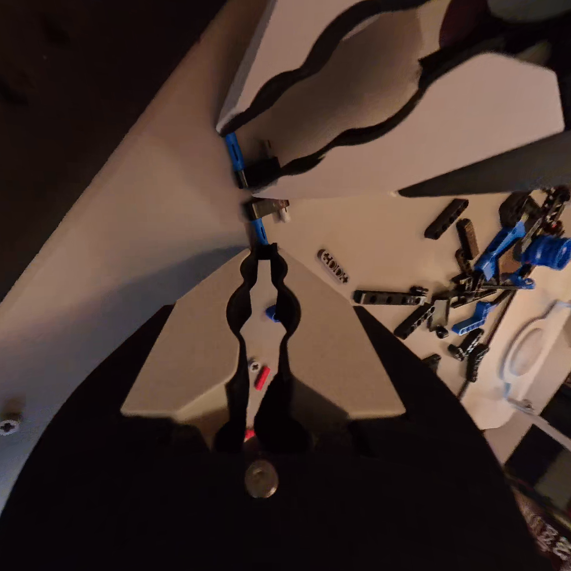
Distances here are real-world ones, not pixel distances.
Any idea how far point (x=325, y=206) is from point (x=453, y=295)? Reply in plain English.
Straight line: 14.5 centimetres.
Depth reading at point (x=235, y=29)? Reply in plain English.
Its depth is about 11.6 centimetres.
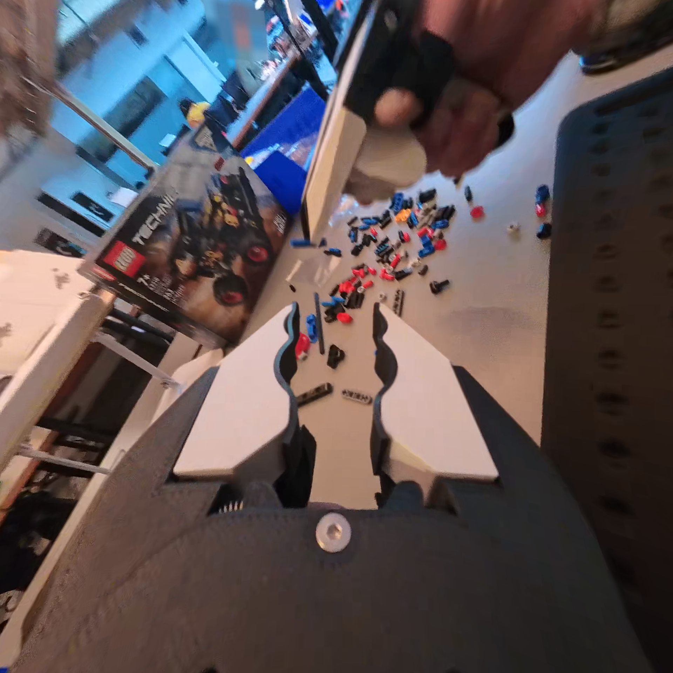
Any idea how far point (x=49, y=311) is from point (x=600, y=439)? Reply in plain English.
Straight line: 49.5 centimetres.
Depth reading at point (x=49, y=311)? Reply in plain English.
Its depth is about 32.6 centimetres.
